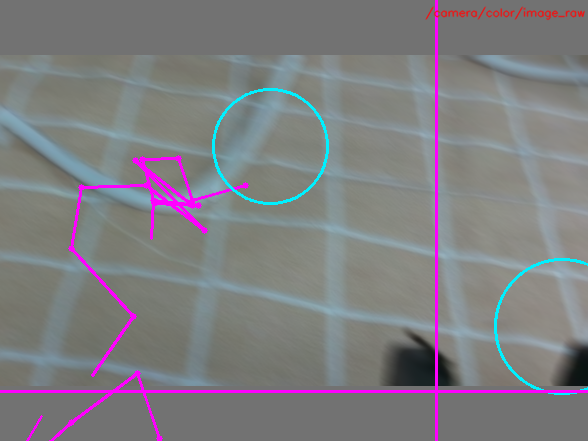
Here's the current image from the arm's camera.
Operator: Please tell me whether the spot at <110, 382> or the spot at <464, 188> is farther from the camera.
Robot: For the spot at <110, 382> versus the spot at <464, 188>, the deeper object is the spot at <464, 188>.
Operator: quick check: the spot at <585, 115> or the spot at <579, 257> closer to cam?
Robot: Out of the spot at <585, 115> and the spot at <579, 257>, closest to the camera is the spot at <579, 257>.
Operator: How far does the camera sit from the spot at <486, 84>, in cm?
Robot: Seen from the camera, the spot at <486, 84> lies at a depth of 39.7 centimetres.
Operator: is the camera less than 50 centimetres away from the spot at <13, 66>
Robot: yes
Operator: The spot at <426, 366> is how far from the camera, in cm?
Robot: From where the picture was taken, the spot at <426, 366> is about 10.5 centimetres away.
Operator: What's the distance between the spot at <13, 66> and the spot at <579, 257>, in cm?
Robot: The spot at <13, 66> and the spot at <579, 257> are 26.6 centimetres apart.
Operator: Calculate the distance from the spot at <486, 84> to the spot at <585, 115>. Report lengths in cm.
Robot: A string stretched from the spot at <486, 84> to the spot at <585, 115> would measure 5.3 centimetres.
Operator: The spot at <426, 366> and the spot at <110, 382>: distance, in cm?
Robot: The segment joining the spot at <426, 366> and the spot at <110, 382> has a length of 14.4 centimetres.
